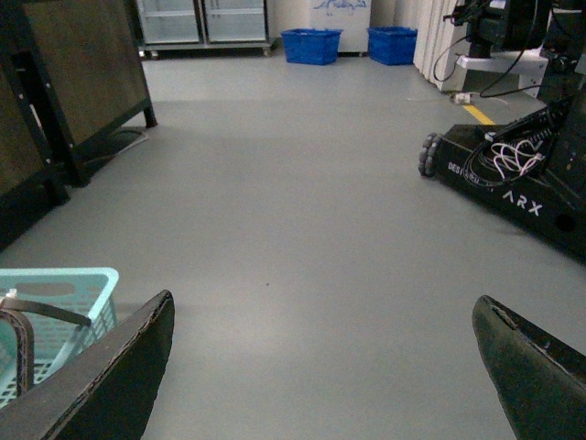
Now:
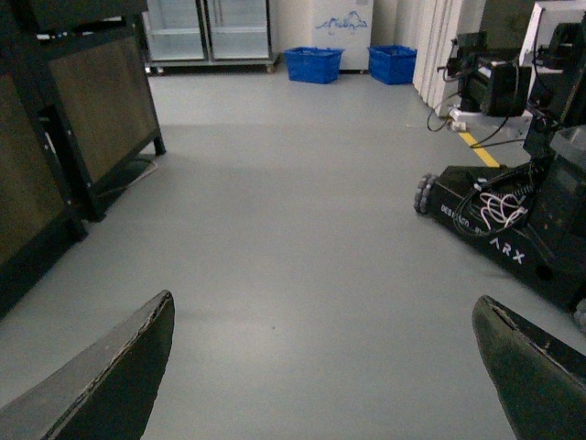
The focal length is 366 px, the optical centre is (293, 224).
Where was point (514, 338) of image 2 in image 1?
on the gripper
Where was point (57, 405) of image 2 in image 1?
on the gripper
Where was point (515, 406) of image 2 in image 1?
on the gripper
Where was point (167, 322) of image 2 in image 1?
on the gripper
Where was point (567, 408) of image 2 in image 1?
on the gripper
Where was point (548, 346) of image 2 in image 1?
on the gripper
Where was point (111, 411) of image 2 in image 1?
on the gripper
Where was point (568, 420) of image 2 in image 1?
on the gripper
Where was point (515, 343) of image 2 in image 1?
on the gripper
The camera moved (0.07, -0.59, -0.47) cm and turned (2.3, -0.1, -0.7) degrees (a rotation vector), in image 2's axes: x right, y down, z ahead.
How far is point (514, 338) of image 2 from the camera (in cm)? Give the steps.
Same point in image 1: it moves with the camera, so can't triangulate
Depth ≈ 8.3 cm
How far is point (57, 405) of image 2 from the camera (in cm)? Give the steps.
Same point in image 1: it moves with the camera, so can't triangulate
Depth ≈ 6.1 cm
